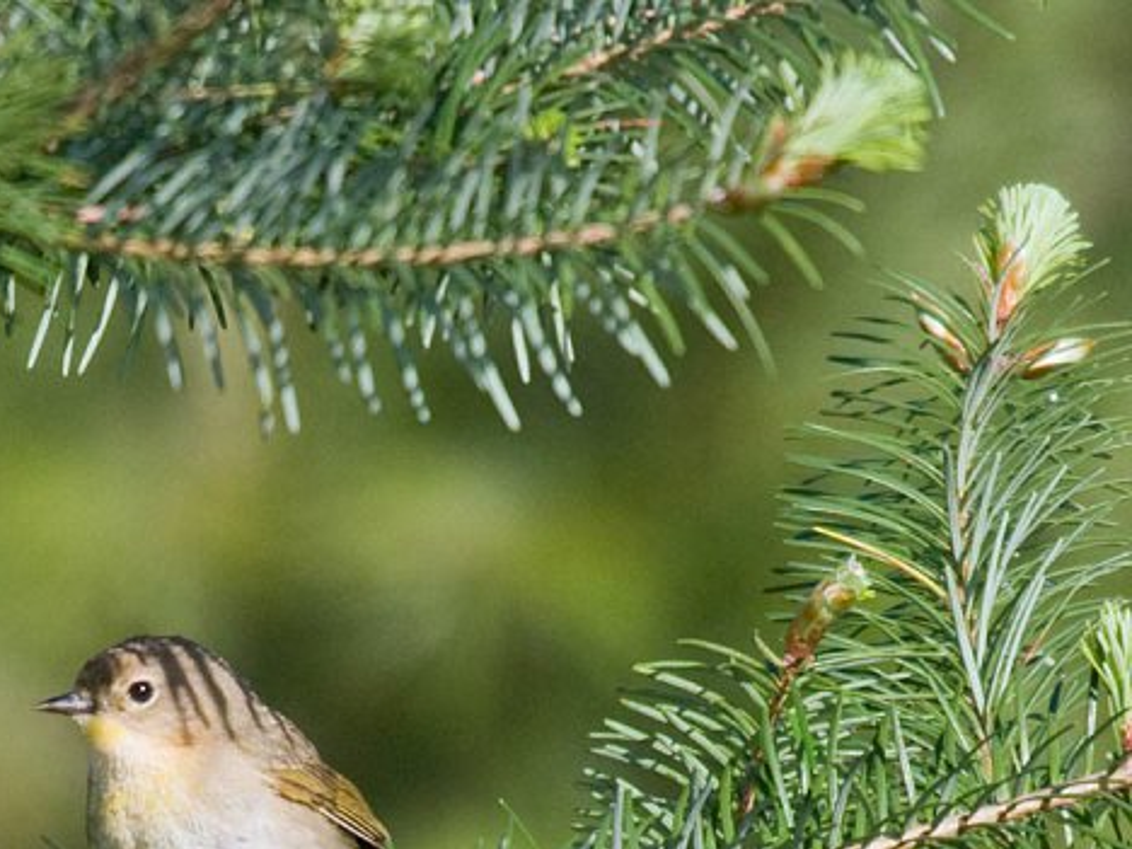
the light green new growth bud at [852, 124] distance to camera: 58 cm
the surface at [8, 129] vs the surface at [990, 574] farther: the surface at [990, 574]
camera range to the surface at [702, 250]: 59 cm
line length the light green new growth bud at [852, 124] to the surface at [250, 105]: 11 cm
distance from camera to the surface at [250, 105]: 61 cm
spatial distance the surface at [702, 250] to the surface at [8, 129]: 12 cm
